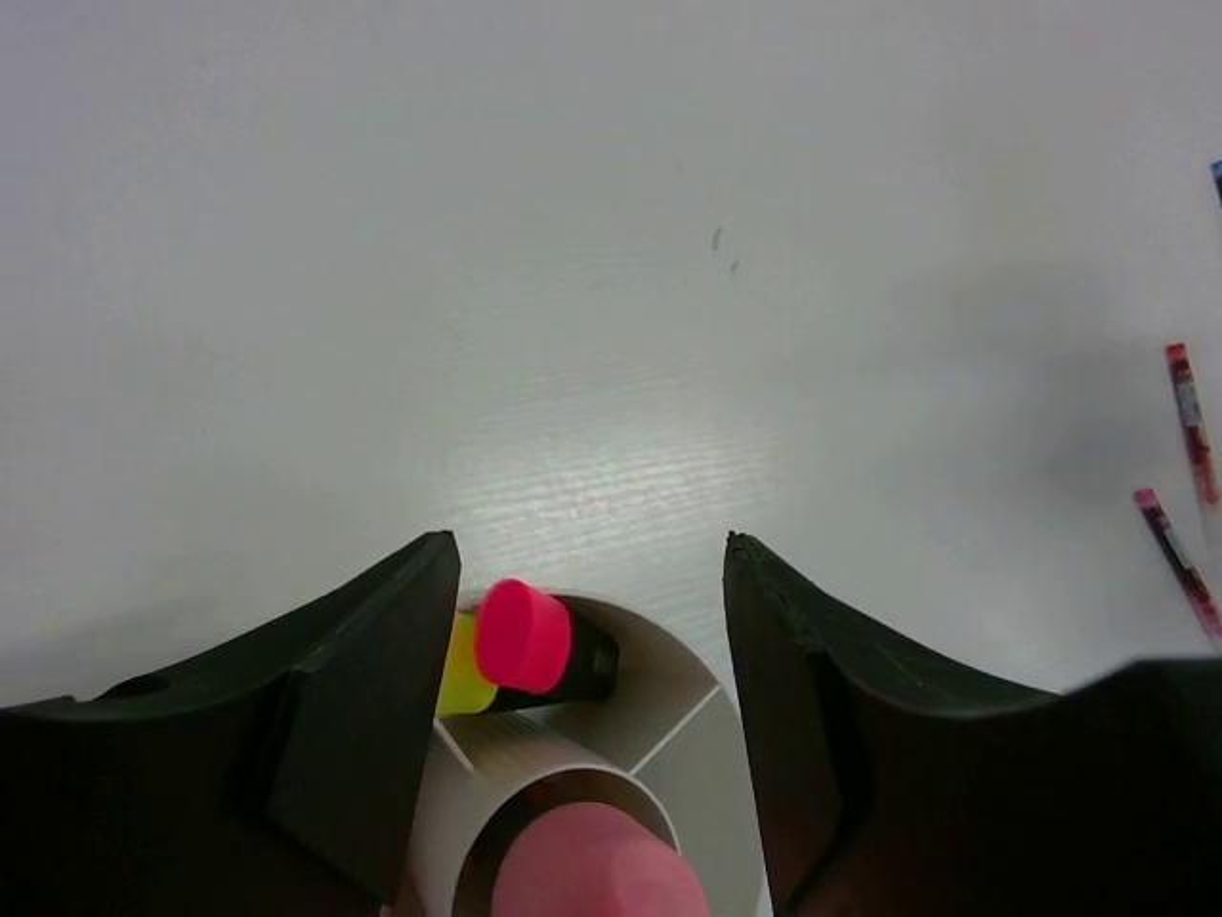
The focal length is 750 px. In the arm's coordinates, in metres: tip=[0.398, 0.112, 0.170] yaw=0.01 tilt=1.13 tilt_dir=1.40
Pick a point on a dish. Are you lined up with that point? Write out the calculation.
Dish: pixel (688, 726)
Going straight down, the gripper lands at: (529, 568)
Offset right in the picture ~ 0.059 m
Offset up in the picture ~ -0.045 m
Picture right, in the arm's axes = (cos(yaw), sin(yaw)) = (cos(0.01), sin(0.01)) = (1.000, 0.010)
Picture up, in the arm's axes = (-sin(yaw), cos(yaw)) = (-0.010, 1.000)
Move = offset right * picture right + offset up * picture up = 0.059 * (1.000, 0.010) + (-0.045) * (-0.010, 1.000) = (0.059, -0.044) m
Target = tip + move = (0.398, 0.112) + (0.059, -0.044) = (0.457, 0.068) m
Distance to move = sqrt(0.059**2 + (-0.044)**2) = 0.074 m
Lined up (within 0.02 m)? 0.074 >= 0.02, so no
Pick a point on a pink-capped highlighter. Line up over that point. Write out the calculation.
Pink-capped highlighter: pixel (524, 637)
Going straight down, the gripper lands at: (529, 568)
Offset right in the picture ~ -0.001 m
Offset up in the picture ~ -0.017 m
Picture right, in the arm's axes = (cos(yaw), sin(yaw)) = (cos(0.01), sin(0.01)) = (1.000, 0.010)
Picture up, in the arm's axes = (-sin(yaw), cos(yaw)) = (-0.010, 1.000)
Move = offset right * picture right + offset up * picture up = -0.001 * (1.000, 0.010) + (-0.017) * (-0.010, 1.000) = (-0.001, -0.017) m
Target = tip + move = (0.398, 0.112) + (-0.001, -0.017) = (0.397, 0.095) m
Distance to move = sqrt((-0.001)**2 + (-0.017)**2) = 0.017 m
Lined up before the move (within 0.02 m)? 0.017 < 0.02, so yes
